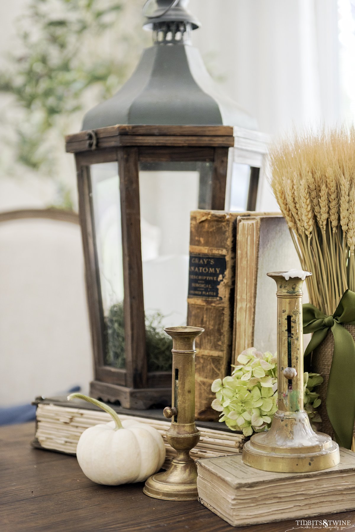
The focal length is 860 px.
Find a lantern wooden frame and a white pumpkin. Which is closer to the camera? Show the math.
Lantern wooden frame: pixel (133, 308), depth ≈ 102.5 cm
White pumpkin: pixel (119, 450), depth ≈ 90.2 cm
Comparison: 90.2 < 102.5
Closer to the camera: white pumpkin
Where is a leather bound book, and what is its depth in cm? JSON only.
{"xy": [211, 299], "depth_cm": 97.1}
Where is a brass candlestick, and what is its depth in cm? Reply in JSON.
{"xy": [290, 412], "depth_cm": 83.8}
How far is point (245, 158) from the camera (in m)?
1.050
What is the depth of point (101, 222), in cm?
107.7
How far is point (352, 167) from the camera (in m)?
0.869
